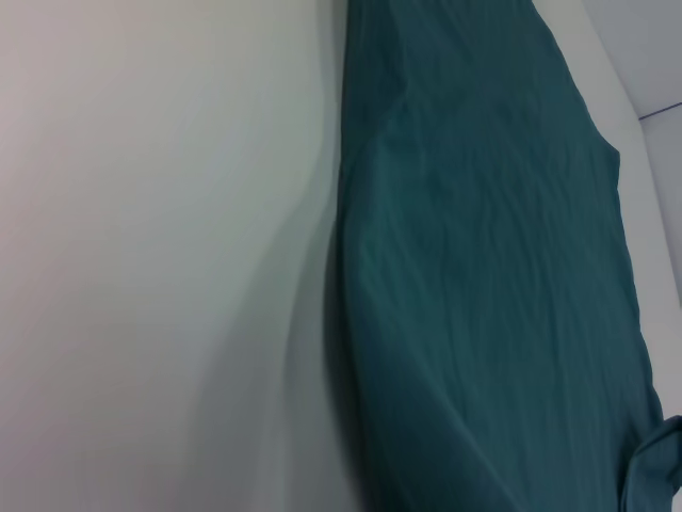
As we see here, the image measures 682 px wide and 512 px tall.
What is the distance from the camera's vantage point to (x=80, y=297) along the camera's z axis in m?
0.158

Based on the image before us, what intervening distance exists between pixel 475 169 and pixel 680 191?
0.793 m

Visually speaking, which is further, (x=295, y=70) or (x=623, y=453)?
(x=623, y=453)

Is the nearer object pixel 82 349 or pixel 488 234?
pixel 82 349

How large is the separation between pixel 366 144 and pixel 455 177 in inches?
3.81

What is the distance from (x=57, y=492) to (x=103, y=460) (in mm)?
13

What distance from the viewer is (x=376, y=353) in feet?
0.787

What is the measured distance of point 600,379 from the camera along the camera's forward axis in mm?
503

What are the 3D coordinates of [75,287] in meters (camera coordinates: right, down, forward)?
(-0.062, 0.007, 0.157)

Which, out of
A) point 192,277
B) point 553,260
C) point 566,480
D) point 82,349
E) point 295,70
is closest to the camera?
point 82,349

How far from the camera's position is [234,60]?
23.4cm

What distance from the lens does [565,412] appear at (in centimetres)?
41.4

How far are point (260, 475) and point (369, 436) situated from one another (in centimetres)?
6.3

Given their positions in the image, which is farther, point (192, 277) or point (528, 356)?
point (528, 356)

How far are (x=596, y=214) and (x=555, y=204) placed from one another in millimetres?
136

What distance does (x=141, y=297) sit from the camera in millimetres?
172

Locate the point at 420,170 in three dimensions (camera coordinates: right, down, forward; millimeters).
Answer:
(45, -47, 337)

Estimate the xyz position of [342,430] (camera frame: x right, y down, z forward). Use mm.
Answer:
(3, 59, 227)

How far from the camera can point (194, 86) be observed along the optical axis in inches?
8.37

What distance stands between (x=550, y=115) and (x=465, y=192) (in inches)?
10.80

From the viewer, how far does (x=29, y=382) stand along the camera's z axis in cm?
14.3

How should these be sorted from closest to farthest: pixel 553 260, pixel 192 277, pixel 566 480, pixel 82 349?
pixel 82 349, pixel 192 277, pixel 566 480, pixel 553 260

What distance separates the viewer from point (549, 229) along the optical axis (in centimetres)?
50.3
